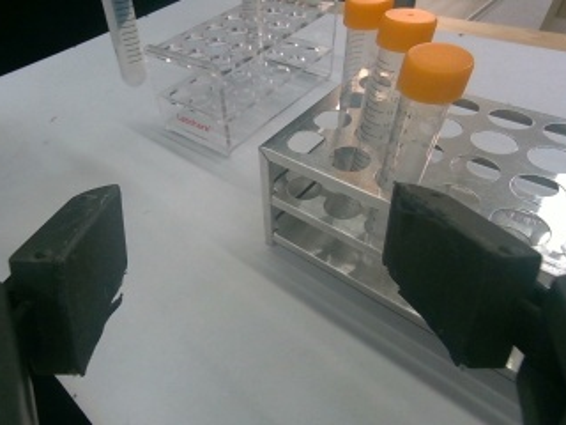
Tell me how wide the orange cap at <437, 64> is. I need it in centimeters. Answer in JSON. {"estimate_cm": 2.0}
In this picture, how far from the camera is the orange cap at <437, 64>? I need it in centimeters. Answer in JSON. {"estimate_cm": 11.8}
